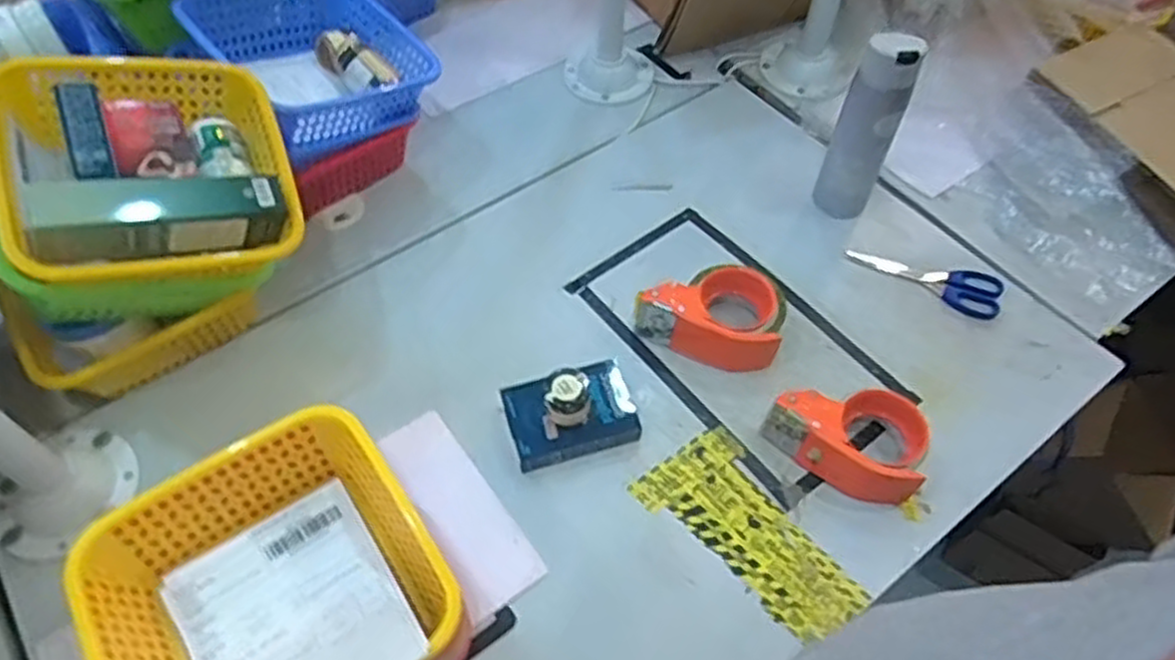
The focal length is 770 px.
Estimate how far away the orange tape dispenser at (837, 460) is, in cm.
73.7
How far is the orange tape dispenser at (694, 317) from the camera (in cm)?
83.3
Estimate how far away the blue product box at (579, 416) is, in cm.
76.8
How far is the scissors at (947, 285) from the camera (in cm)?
88.5
